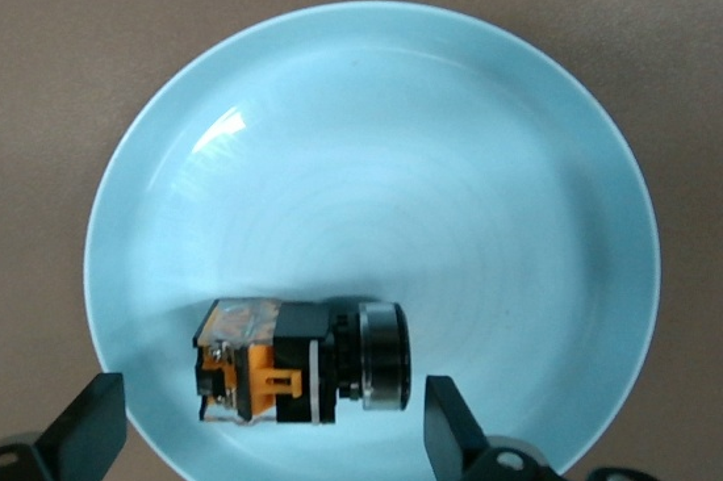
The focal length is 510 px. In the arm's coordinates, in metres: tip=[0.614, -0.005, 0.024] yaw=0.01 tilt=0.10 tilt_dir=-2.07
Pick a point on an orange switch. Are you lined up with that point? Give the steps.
Orange switch: pixel (303, 363)
Going straight down, the gripper lands at: (274, 403)
Gap right in the image ≈ 0.010 m
Gap up in the image ≈ 0.018 m
Image right, in the arm's axes = (cos(yaw), sin(yaw)) = (cos(0.01), sin(0.01)) = (1.000, 0.010)
Image up, in the arm's axes = (-sin(yaw), cos(yaw)) = (-0.010, 1.000)
Move = gap right · image right + gap up · image up = 0.010 · (1.000, 0.010) + 0.018 · (-0.010, 1.000) = (0.010, 0.018) m
Goal = tip + move = (0.614, -0.005) + (0.010, 0.018) = (0.624, 0.013) m
Distance to move = √(0.010² + 0.018²) = 0.021 m
Lined up (within 0.02 m)? 0.021 ≥ 0.02, so no
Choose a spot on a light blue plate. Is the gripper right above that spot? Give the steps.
Light blue plate: pixel (409, 154)
Going straight down, the gripper lands at: (274, 403)
Gap right in the image ≈ 0.045 m
Gap up in the image ≈ 0.078 m
Image right, in the arm's axes = (cos(yaw), sin(yaw)) = (cos(0.01), sin(0.01)) = (1.000, 0.010)
Image up, in the arm's axes = (-sin(yaw), cos(yaw)) = (-0.010, 1.000)
Move = gap right · image right + gap up · image up = 0.045 · (1.000, 0.010) + 0.078 · (-0.010, 1.000) = (0.044, 0.078) m
Goal = tip + move = (0.614, -0.005) + (0.044, 0.078) = (0.658, 0.073) m
Distance to move = √(0.044² + 0.078²) = 0.090 m
Lined up (within 0.02 m)? 0.090 ≥ 0.02, so no
